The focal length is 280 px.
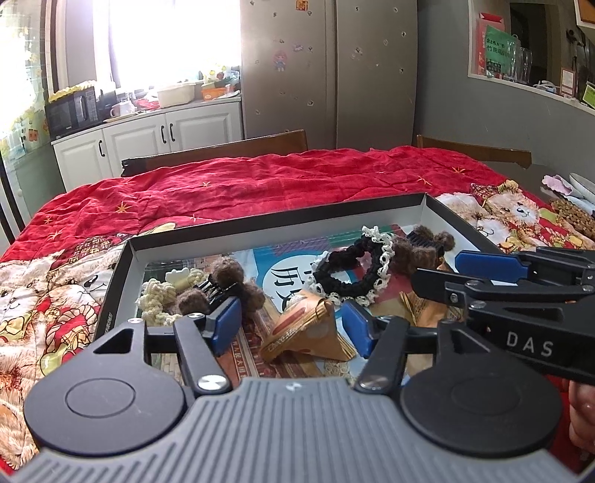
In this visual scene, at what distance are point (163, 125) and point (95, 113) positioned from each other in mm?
505

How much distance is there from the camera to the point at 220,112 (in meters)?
1.471

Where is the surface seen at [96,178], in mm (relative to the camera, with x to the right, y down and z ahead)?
(-1334, -386, 1482)

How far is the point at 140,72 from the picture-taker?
157.0cm

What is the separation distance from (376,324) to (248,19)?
131.5 cm

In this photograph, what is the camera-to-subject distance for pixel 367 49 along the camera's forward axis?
3.591ft

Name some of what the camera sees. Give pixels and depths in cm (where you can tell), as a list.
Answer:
- black tray [260,227]: 25.5 cm
- cream knotted tie [156,297]
- brown Choco Magic packet [309,333]: 14.7 cm

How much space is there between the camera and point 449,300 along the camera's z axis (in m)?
0.133

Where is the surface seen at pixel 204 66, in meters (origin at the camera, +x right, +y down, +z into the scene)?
(-0.628, -1.180, 1.586)

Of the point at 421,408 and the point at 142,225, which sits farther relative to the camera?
the point at 142,225

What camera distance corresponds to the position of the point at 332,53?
1.088 m

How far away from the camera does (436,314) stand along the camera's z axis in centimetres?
16.1

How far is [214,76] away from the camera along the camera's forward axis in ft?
4.977

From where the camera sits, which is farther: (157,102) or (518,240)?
(157,102)

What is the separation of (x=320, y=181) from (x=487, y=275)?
27.8cm

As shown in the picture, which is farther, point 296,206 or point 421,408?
point 296,206

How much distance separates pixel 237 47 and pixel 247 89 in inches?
10.77

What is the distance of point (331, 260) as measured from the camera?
0.229 metres
